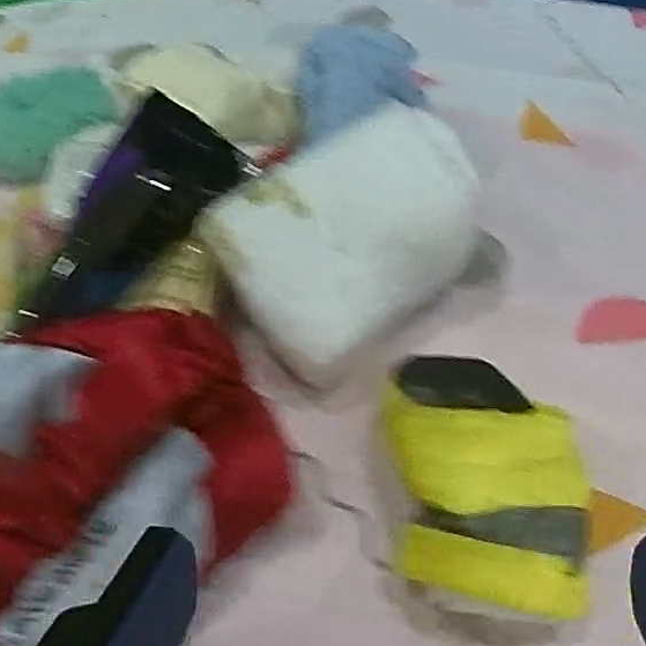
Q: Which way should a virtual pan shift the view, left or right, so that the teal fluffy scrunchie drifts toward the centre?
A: left
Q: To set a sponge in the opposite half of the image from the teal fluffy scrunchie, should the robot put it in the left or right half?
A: right
